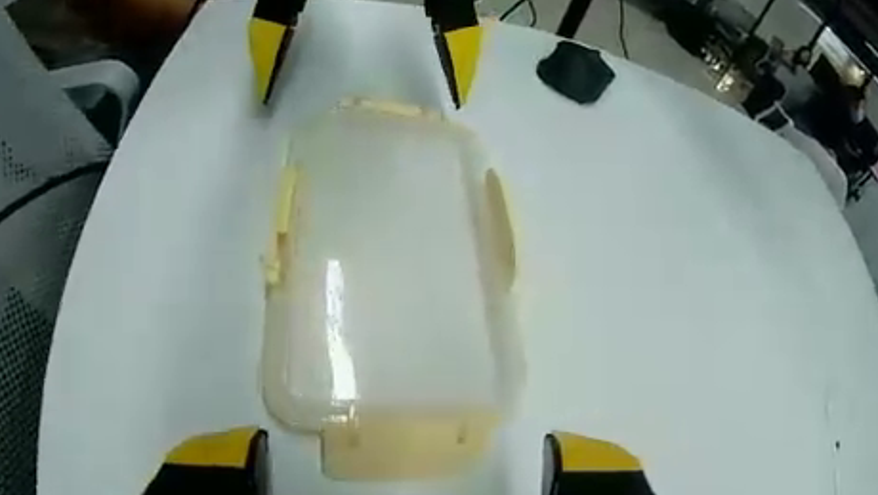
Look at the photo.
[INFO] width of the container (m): 0.117
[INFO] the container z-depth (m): 0.185
